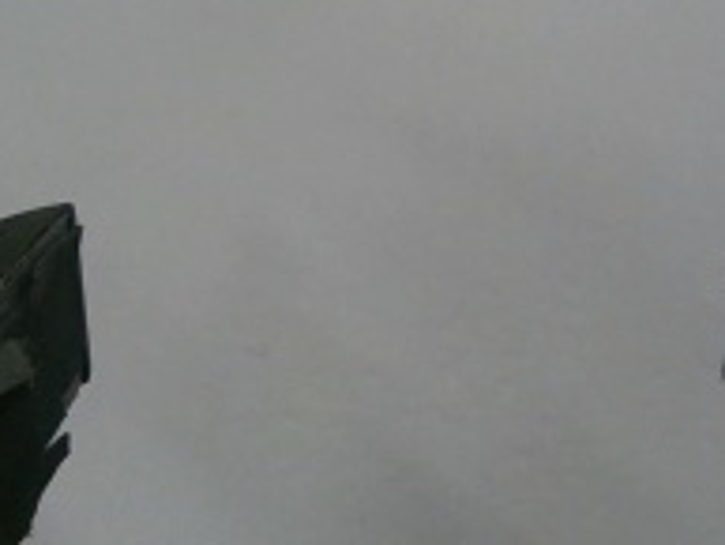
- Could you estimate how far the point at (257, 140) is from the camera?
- 0.218m
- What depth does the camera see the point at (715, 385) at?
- 0.172m
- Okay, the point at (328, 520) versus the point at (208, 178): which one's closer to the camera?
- the point at (328, 520)
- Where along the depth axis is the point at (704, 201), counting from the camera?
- 0.197m
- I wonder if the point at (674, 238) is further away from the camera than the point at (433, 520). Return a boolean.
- true
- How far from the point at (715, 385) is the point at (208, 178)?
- 0.129m
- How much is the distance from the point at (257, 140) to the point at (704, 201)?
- 0.113m
